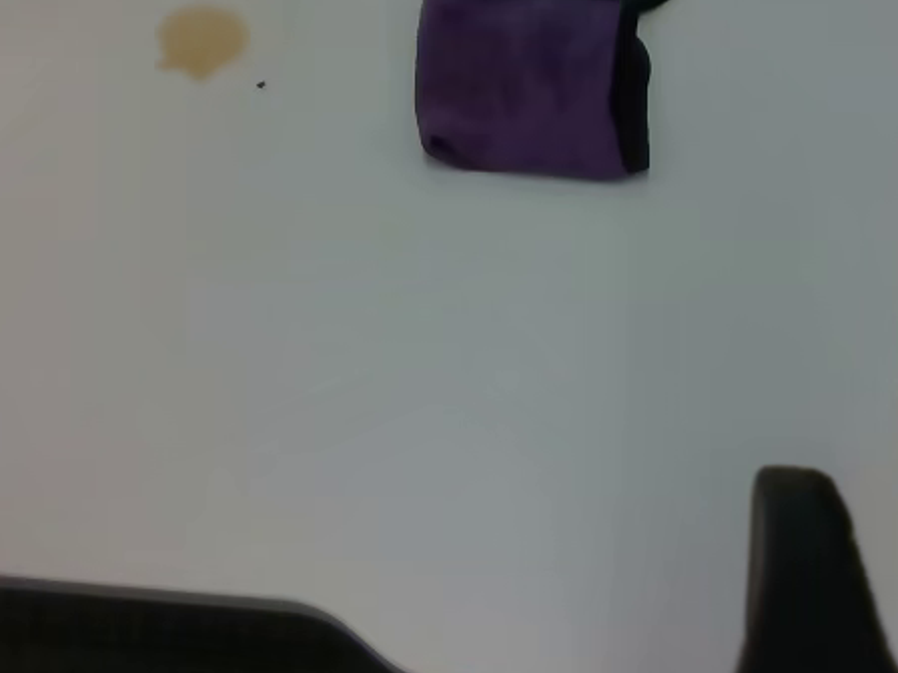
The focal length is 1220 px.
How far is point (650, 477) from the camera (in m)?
0.495
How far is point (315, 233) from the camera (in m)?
0.549
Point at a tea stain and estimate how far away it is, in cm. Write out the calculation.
Location: (203, 37)
Opposite edges: (161, 43), (245, 43)
Apparent size = 245 − 161 = 84 px
Actual size ≈ 4.1 cm
Depth = focal length × actual size / apparent size = 1220 × 4.1 / 84 = 59.5 cm
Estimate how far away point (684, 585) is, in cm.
47.3
